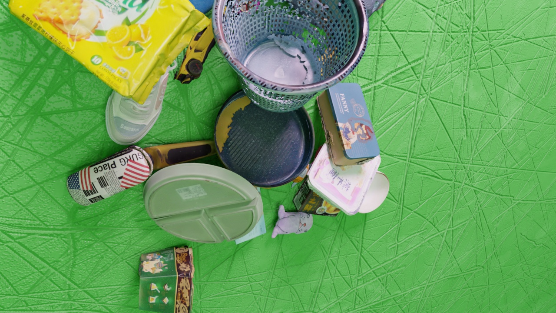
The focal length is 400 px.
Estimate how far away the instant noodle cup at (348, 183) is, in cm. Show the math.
Endpoints: (378, 155), (350, 215)
True size ≈ 14.4 cm
Apparent size = √((378 - 350)² + (215 - 155)²) = 66 px
Distance from the camera = focal length × true size / apparent size = 400 × 14.4 / 66 = 87.3 cm
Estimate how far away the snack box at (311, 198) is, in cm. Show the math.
Endpoints: (304, 180), (336, 215)
True size ≈ 11.2 cm
Apparent size = √((336 - 304)² + (215 - 180)²) = 47 px
Distance from the camera = focal length × true size / apparent size = 400 × 11.2 / 47 = 95.3 cm
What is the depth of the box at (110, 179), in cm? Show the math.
Endpoints: (70, 195), (151, 157)
True size ≈ 15.2 cm
Apparent size = √((151 - 70)² + (195 - 157)²) = 89 px
Distance from the camera = focal length × true size / apparent size = 400 × 15.2 / 89 = 68.3 cm
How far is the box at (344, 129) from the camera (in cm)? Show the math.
Endpoints: (335, 85), (358, 164)
True size ≈ 17.3 cm
Apparent size = √((358 - 335)² + (164 - 85)²) = 82 px
Distance from the camera = focal length × true size / apparent size = 400 × 17.3 / 82 = 84.4 cm
